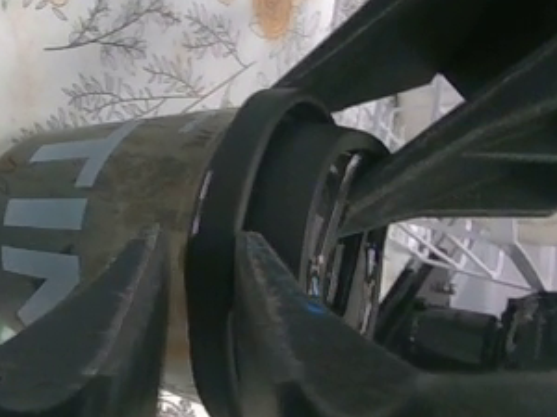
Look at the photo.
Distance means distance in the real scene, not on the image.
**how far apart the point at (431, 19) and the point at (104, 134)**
9.8 cm

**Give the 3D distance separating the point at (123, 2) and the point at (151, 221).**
13.1 cm

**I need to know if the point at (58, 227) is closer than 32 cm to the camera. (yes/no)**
yes

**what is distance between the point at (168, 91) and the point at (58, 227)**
12.3 cm

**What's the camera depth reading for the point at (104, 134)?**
19.5 cm

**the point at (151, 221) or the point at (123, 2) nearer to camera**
the point at (151, 221)

